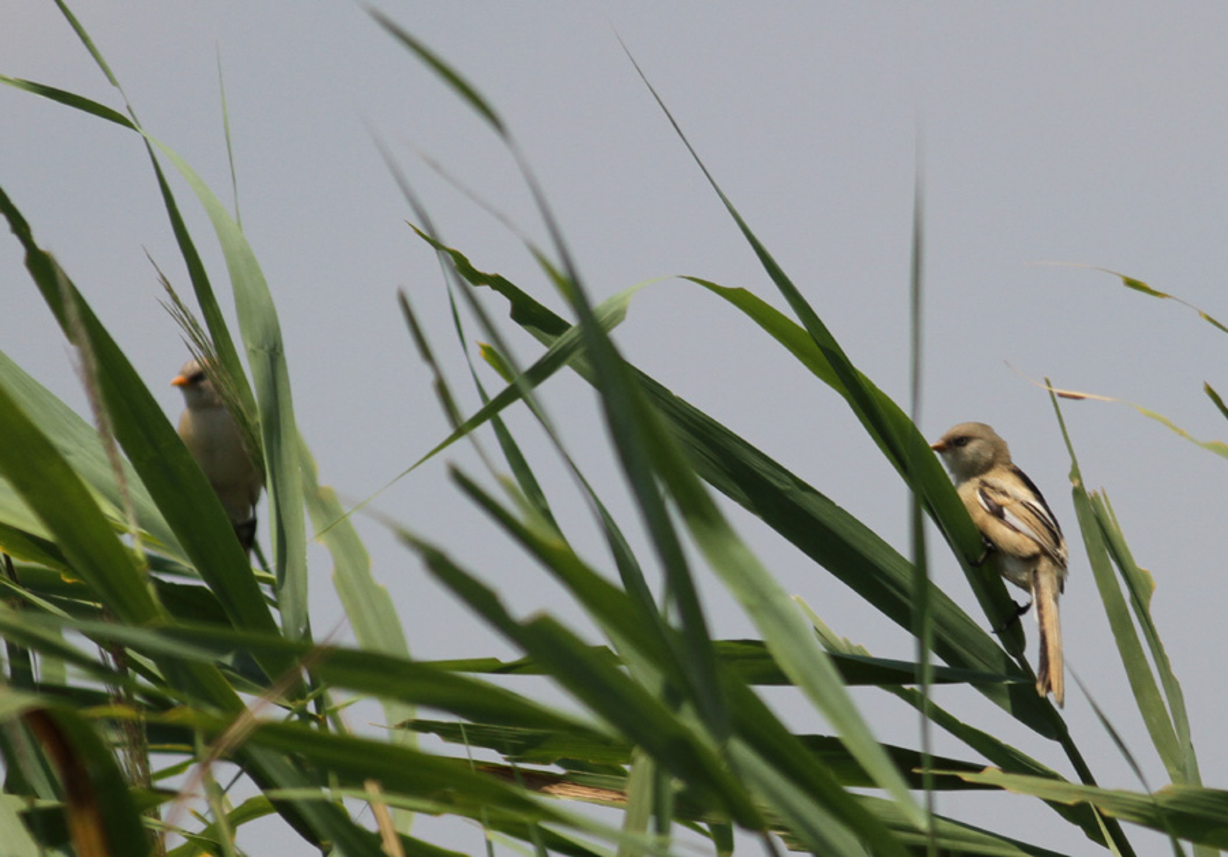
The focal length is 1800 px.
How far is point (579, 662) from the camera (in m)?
0.59
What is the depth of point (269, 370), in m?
0.85
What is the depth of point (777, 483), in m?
0.82
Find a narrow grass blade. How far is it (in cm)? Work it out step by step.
Pixel: (269, 404)
Opposite edges: (158, 142), (306, 633)
Size in pixels = sqrt((306 - 158)^2 + (633 - 142)^2) = 513 px
Real size ≈ 24.0 cm
Depth = focal length * real size / size in pixels = 1800 * 24.0 / 513 = 84.2 cm
